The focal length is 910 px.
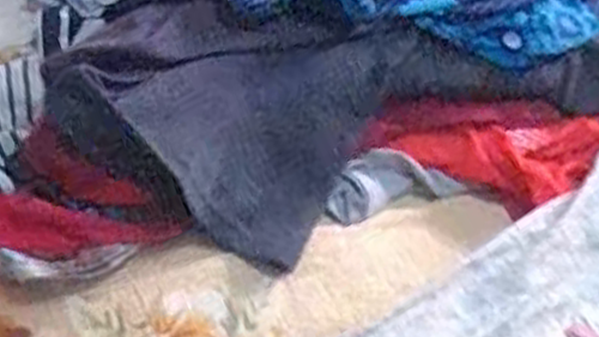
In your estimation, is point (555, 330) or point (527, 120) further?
point (527, 120)

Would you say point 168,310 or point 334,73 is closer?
point 168,310

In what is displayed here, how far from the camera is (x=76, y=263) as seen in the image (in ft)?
1.957

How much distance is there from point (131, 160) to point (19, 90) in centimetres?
14.8

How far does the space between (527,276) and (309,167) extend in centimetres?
16.0

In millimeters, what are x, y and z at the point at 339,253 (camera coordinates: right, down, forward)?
(26, 57, 625)

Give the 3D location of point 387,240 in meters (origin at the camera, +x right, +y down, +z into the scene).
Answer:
(0.059, 0.049, 0.639)

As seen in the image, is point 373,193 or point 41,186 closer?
point 41,186

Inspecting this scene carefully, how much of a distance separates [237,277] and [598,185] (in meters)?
0.263

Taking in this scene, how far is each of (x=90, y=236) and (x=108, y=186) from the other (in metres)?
0.038

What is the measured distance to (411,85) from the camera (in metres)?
0.678

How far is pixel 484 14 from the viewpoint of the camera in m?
0.692

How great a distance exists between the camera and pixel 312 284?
60.5 centimetres

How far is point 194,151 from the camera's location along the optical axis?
1.989 ft

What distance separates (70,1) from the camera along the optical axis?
722 mm

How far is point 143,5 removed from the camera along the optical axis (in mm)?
636

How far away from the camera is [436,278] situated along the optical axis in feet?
2.031

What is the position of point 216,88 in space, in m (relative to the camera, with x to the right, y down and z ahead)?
(-0.057, -0.055, 0.619)

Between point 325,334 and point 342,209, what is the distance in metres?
0.099

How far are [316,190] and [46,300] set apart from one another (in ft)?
0.647

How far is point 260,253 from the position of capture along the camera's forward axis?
0.622m
